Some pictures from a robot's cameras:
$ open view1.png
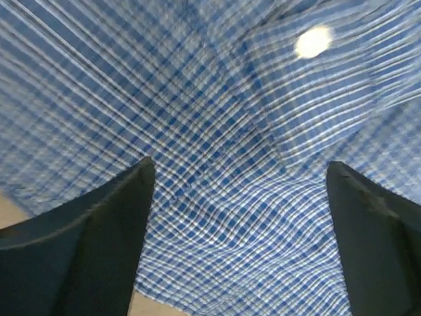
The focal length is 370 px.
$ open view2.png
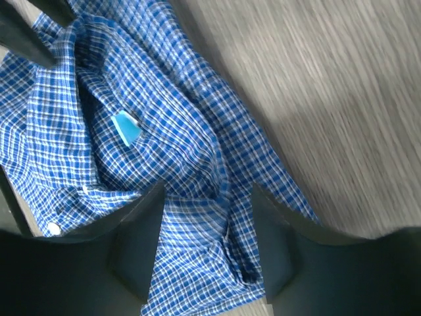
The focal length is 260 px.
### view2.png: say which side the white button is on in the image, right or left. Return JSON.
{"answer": "left"}

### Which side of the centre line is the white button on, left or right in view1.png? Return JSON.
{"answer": "right"}

